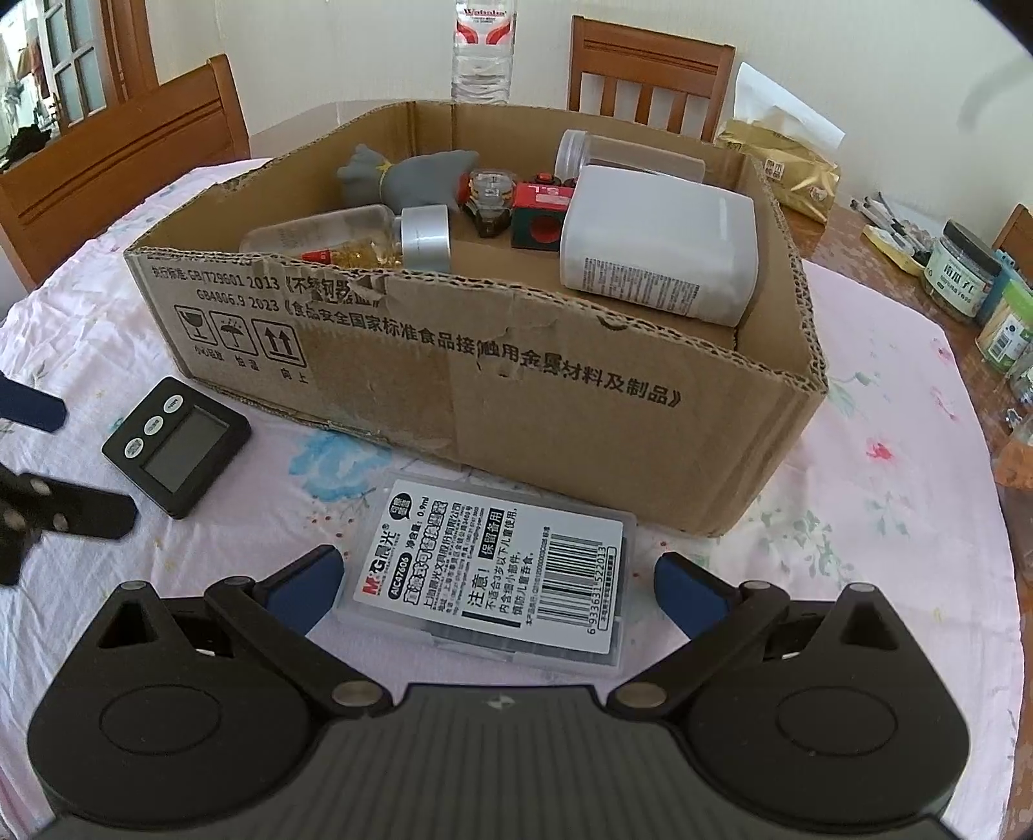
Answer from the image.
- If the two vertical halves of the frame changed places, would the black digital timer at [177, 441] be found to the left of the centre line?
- no
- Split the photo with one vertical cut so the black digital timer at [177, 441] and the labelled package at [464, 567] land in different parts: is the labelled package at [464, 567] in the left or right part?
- right
